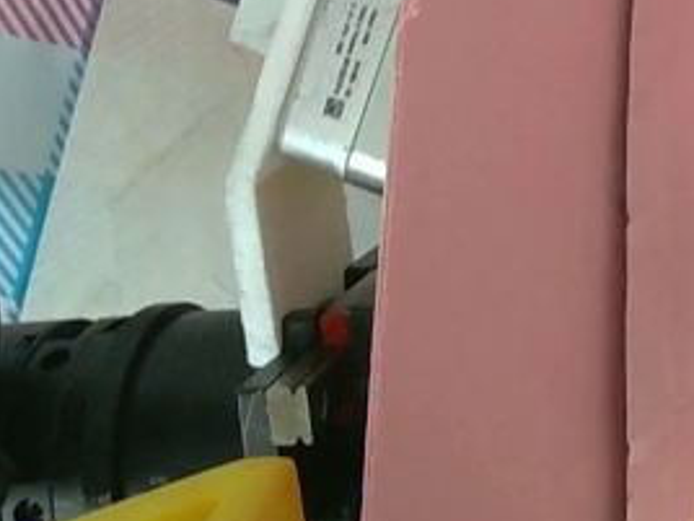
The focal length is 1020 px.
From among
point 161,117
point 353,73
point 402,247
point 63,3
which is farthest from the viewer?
point 63,3

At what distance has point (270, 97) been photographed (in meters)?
0.172

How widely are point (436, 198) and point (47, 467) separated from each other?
0.118m

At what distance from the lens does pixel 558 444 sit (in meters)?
0.118

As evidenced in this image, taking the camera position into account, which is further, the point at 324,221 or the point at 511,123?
the point at 324,221

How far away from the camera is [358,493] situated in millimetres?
165

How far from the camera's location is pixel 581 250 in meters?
0.121

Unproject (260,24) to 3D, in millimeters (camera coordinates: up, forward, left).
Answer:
(42, 182, 15)

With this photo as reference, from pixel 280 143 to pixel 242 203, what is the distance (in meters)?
0.012

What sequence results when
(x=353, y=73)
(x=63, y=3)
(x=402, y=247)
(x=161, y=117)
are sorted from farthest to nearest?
(x=63, y=3), (x=161, y=117), (x=353, y=73), (x=402, y=247)

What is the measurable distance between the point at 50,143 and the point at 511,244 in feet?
1.996

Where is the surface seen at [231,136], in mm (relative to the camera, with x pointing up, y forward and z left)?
(55, 454, 50)

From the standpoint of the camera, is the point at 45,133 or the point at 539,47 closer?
the point at 539,47

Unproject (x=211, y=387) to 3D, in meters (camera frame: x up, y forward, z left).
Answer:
(-0.022, 0.192, 0.024)

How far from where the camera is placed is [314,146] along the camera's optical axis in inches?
6.75

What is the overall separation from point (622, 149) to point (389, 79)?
0.053 meters

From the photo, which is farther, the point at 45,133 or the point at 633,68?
the point at 45,133

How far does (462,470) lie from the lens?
0.111 meters

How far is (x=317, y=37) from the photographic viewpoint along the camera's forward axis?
169 mm

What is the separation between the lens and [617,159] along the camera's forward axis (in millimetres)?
125

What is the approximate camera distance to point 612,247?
12.4 cm

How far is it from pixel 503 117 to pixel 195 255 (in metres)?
0.365

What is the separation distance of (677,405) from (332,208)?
8.5 cm
